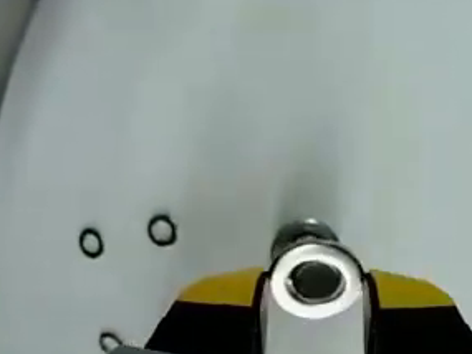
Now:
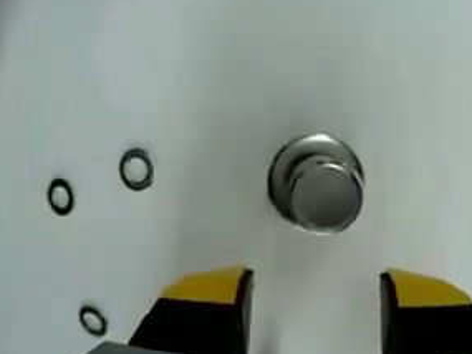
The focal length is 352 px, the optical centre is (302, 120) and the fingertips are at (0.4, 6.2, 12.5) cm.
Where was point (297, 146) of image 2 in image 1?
[294, 226]
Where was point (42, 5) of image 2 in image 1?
[74, 67]
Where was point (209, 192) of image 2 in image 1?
[221, 252]
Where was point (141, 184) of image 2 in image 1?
[166, 241]
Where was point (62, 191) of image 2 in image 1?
[92, 238]
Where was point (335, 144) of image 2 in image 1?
[324, 228]
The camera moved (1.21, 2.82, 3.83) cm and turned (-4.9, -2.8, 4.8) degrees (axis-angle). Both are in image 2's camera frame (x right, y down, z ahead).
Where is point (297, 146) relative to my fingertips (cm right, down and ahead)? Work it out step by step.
Match in image 1: (294, 226)
Lens distortion: too large to triangulate
Depth: about 13.6 cm
Right of the camera = (x - centre x) * depth / focal length = (297 - 302) * 13.6 / 352 = -0.2 cm
Down from the camera = (y - centre y) * depth / focal length = (146 - 120) * 13.6 / 352 = 1.0 cm
From the fingertips = (right, down, depth) - fingertips = (-0.2, 1.0, 13.6) - (0.4, 6.2, 12.5) = (-0.6, -5.2, 1.1) cm
Between the fingers? no
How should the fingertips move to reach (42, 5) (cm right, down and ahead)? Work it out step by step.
Match in image 1: (74, 67)
Lens distortion: too large to triangulate
Depth: about 15.5 cm
Right of the camera: about -15.1 cm
Down from the camera: about -6.7 cm
From the fingertips = (right, down, depth) - fingertips = (-15.1, -6.7, 15.5) - (0.4, 6.2, 12.5) = (-15.5, -12.9, 3.0) cm
Between the fingers? no
